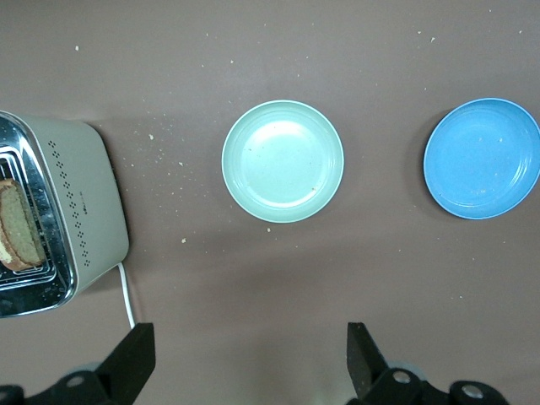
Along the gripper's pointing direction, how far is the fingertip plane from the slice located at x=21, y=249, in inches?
7.9 inches
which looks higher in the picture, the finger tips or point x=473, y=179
point x=473, y=179
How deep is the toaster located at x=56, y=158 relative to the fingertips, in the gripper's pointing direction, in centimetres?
24.6 centimetres
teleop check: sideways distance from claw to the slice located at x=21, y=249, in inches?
10.8 inches to the left
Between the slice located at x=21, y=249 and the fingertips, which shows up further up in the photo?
the slice located at x=21, y=249
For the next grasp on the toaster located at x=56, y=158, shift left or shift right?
left
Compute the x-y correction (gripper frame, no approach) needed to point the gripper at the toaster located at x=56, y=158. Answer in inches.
10.1 inches to the left, then 4.0 inches up
